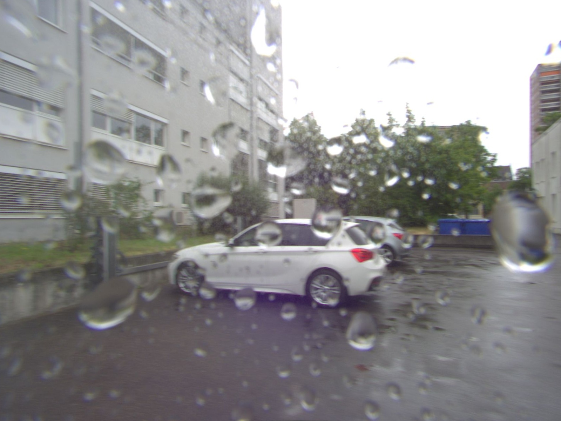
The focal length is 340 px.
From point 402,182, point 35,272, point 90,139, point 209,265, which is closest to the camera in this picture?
point 35,272

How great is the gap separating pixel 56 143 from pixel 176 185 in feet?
19.6

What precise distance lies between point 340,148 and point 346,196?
1362cm

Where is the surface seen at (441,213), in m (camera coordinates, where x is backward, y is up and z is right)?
(-23.59, -0.21, 11.31)

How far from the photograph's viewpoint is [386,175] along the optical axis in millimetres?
24158

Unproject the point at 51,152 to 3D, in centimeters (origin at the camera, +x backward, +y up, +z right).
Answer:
(-1137, 177, -726)

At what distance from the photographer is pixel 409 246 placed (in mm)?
10320

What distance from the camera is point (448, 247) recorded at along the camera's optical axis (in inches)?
562

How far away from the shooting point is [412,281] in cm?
783

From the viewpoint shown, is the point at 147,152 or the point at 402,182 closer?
the point at 147,152

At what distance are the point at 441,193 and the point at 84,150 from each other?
70.5 ft

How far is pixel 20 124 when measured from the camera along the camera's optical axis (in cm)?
1073

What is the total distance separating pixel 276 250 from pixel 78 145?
9.69m

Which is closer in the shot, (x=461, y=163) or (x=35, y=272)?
(x=35, y=272)

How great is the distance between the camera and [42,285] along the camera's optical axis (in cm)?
543

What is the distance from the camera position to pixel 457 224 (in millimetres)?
18134

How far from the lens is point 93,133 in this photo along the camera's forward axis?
12817 mm

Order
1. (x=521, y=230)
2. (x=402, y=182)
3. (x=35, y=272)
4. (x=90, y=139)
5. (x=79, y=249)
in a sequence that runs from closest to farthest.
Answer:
(x=35, y=272) < (x=79, y=249) < (x=90, y=139) < (x=402, y=182) < (x=521, y=230)

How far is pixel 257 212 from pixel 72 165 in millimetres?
6594

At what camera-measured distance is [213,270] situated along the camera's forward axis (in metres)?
6.41

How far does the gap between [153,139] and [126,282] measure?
1244cm

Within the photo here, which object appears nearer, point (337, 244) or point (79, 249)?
point (337, 244)

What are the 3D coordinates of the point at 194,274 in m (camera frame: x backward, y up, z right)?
(-6.65, -1.18, -1.64)
